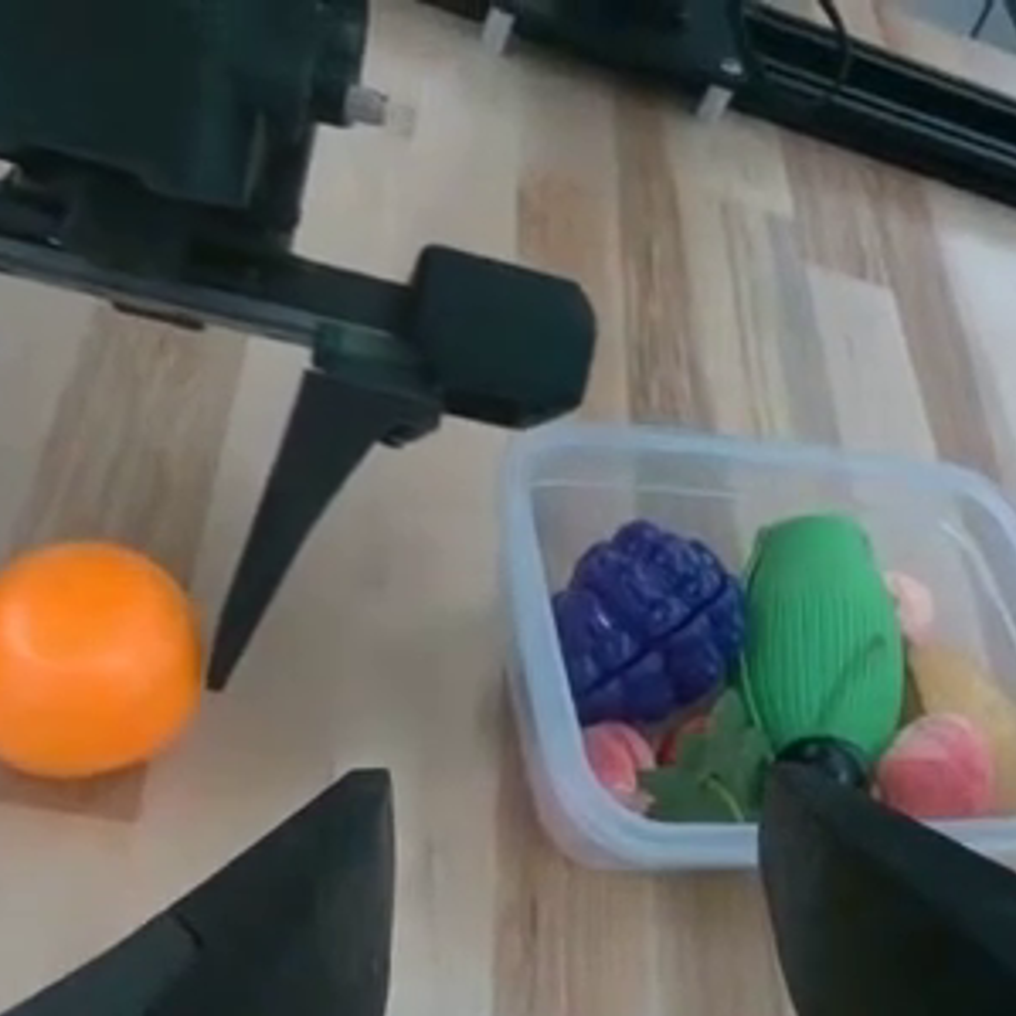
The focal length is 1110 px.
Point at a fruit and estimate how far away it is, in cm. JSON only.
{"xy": [650, 606], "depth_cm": 28.0}
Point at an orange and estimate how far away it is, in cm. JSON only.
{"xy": [76, 640], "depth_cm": 22.5}
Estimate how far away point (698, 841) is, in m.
0.236
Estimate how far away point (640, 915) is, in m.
0.282
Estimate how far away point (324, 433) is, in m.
0.224
